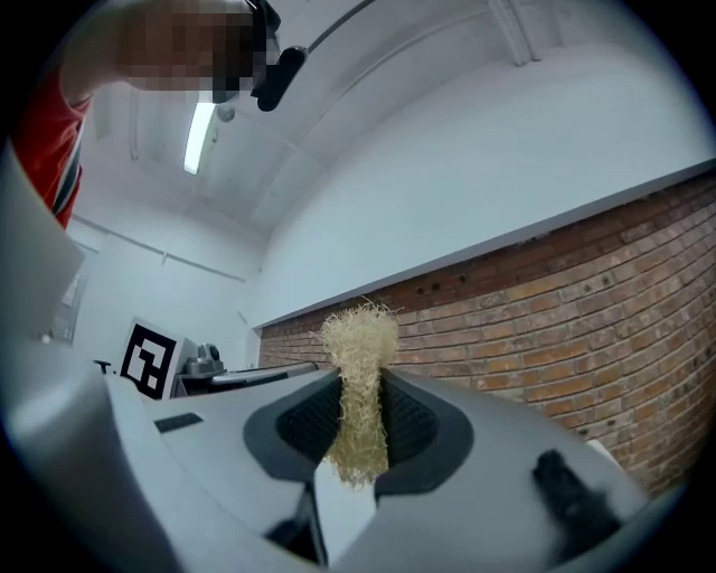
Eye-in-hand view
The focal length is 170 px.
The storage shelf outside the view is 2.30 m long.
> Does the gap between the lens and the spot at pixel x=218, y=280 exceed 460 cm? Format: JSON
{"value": false}
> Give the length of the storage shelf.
2.30 m
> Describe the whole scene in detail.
A wide fisheye view looks across a pale surface toward a wall that is brick below and white above, with a lit tube light on the ceiling. In the middle, a bundle of pale yellow, straw-like fibres sits between two dark gripper jaws. A black-and-white square marker stands on the left, and an arm in a red sleeve reaches in at the upper left with the hand pixelated.
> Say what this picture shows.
A gripper with dark jaws is around a bundle of pale yellow fibres in a room with a brick and white wall.
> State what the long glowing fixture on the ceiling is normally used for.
Lighting the room
